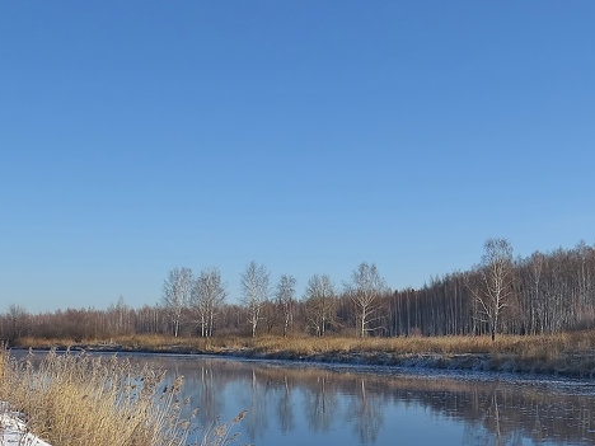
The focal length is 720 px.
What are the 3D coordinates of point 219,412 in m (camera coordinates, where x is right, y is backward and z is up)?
(-1.68, -15.67, -4.16)

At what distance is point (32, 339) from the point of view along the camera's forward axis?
195 ft

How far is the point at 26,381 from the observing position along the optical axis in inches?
461

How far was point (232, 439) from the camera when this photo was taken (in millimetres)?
10797

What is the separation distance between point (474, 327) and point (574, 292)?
8.28 meters

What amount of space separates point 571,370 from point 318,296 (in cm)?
3968

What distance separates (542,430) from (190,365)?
24.1 m

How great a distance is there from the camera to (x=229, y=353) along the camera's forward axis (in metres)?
46.4

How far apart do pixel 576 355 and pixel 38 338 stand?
49.2 meters

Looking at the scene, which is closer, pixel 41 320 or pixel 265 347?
pixel 265 347

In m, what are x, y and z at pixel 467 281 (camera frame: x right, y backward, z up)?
(16.69, -69.43, -5.81)

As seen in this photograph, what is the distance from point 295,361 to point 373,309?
97.6 ft

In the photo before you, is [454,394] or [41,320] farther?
[41,320]

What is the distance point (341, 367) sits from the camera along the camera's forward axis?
110 feet

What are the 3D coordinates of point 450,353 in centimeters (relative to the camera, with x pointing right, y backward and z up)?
(727, -3322, -623)

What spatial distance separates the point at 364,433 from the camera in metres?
12.8

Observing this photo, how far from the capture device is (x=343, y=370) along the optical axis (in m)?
31.7

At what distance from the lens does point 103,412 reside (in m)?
8.88

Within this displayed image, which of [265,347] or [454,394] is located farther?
[265,347]

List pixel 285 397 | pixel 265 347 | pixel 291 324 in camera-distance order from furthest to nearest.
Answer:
pixel 291 324 > pixel 265 347 > pixel 285 397

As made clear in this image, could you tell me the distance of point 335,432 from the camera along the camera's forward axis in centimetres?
1297

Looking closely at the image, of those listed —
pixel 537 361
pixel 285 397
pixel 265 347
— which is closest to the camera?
pixel 285 397

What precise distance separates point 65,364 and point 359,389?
11.6 metres
